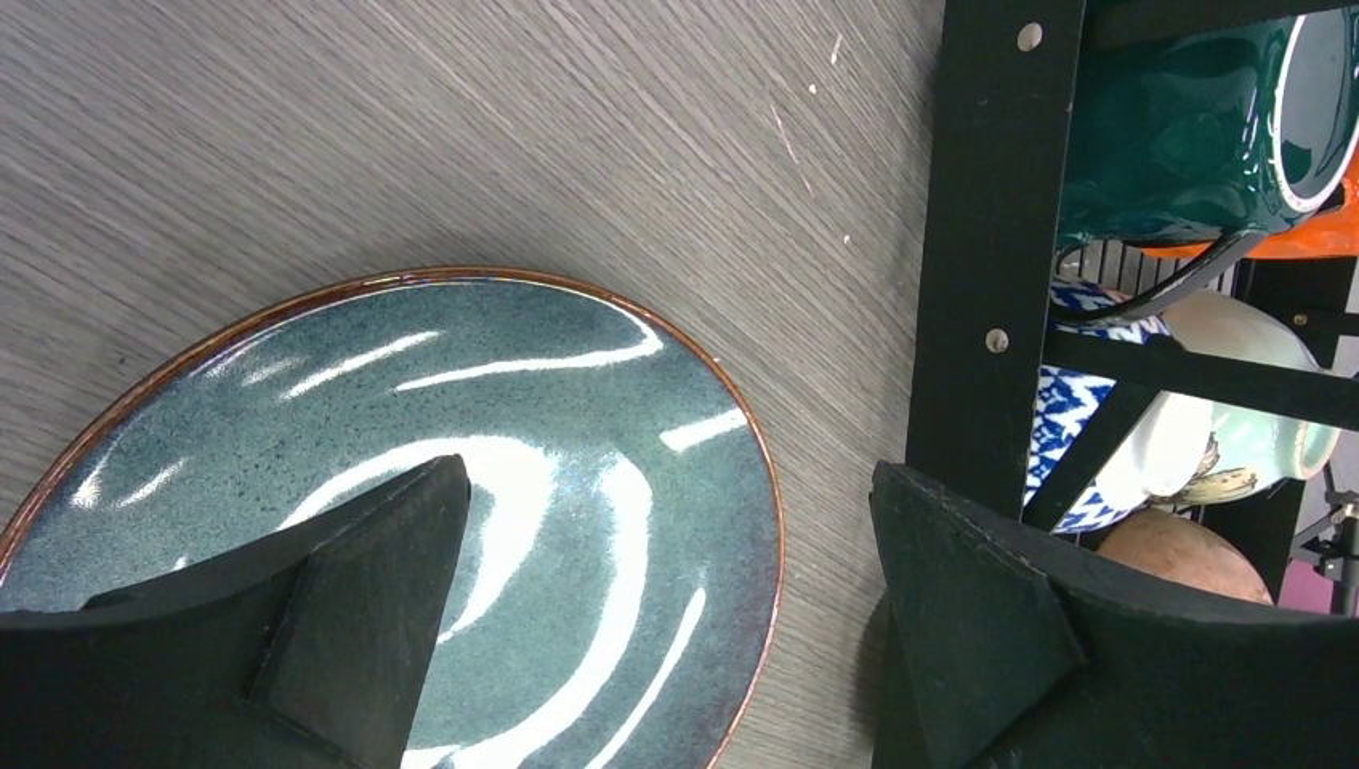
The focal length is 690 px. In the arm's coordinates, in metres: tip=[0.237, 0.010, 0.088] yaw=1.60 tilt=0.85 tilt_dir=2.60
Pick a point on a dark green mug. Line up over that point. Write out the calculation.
Dark green mug: at (1215, 116)
Where the gripper would land: (551, 414)
Gap right in the image ≈ 0.167 m
Gap up in the image ≈ 0.085 m
Image right, in the arm's axes = (cos(yaw), sin(yaw)) = (cos(1.60), sin(1.60)) = (-0.029, 1.000)
Image up, in the arm's axes = (-sin(yaw), cos(yaw)) = (-1.000, -0.029)
Move = gap right * image right + gap up * image up = 0.167 * (-0.029, 1.000) + 0.085 * (-1.000, -0.029) = (-0.090, 0.165) m
Goal = tip + move = (0.237, 0.010) + (-0.090, 0.165) = (0.147, 0.175) m
Length of the move = sqrt((-0.090)^2 + 0.165^2) = 0.188 m
Lined up to begin with (within 0.02 m)? 0.188 >= 0.02, so no
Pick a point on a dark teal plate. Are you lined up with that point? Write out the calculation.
Dark teal plate: at (502, 367)
Where the gripper would land: (551, 414)
Gap right in the image ≈ -0.016 m
Gap up in the image ≈ 0.015 m
Image right, in the arm's axes = (cos(yaw), sin(yaw)) = (cos(1.60), sin(1.60)) = (-0.029, 1.000)
Image up, in the arm's axes = (-sin(yaw), cos(yaw)) = (-1.000, -0.029)
Move = gap right * image right + gap up * image up = -0.016 * (-0.029, 1.000) + 0.015 * (-1.000, -0.029) = (-0.015, -0.016) m
Goal = tip + move = (0.237, 0.010) + (-0.015, -0.016) = (0.222, -0.006) m
Length of the move = sqrt((-0.015)^2 + (-0.016)^2) = 0.022 m
Lined up (within 0.02 m)? 0.022 >= 0.02, so no
